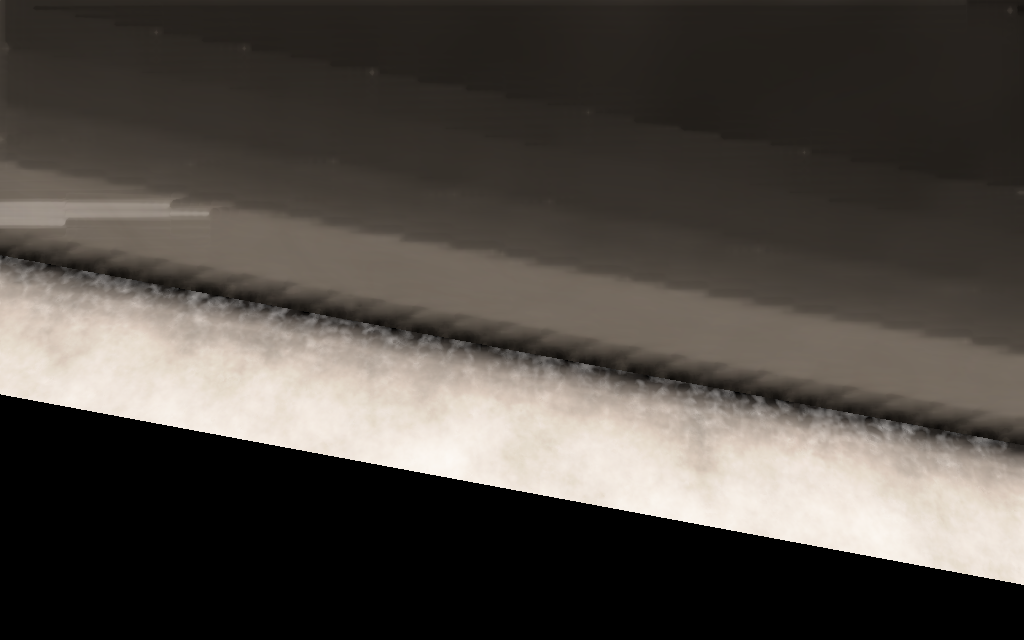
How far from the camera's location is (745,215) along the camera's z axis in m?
2.192

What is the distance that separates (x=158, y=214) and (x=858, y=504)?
247.3 centimetres

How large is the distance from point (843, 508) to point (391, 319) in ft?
5.450

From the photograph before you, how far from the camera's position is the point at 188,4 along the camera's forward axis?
190.4 cm

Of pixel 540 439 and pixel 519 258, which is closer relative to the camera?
pixel 519 258

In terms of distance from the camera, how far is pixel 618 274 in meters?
2.485

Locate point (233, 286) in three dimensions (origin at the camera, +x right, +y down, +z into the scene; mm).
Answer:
(-977, -117, 2876)

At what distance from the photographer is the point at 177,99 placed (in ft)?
7.096

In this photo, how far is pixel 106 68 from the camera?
6.924 feet

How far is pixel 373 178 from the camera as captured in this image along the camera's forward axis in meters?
2.299

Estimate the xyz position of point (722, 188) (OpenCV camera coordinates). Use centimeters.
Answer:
(54.5, -34.1, 212.4)

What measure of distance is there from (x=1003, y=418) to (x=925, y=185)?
1.240 m

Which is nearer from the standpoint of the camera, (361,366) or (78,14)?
(78,14)

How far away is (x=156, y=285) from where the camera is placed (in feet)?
9.641

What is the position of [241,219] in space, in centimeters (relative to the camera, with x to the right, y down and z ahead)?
(-84.1, -31.3, 255.0)

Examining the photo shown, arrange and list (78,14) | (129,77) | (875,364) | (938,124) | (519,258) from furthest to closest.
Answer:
(875,364) > (519,258) > (129,77) > (78,14) > (938,124)

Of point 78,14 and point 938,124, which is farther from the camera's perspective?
point 78,14

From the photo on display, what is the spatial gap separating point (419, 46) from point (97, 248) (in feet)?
5.118

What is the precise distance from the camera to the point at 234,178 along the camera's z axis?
94.19 inches

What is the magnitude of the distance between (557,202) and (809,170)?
65.6cm

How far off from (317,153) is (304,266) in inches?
21.92

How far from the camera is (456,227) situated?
2.420 m

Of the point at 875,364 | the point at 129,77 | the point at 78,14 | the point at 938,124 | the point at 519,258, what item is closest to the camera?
the point at 938,124
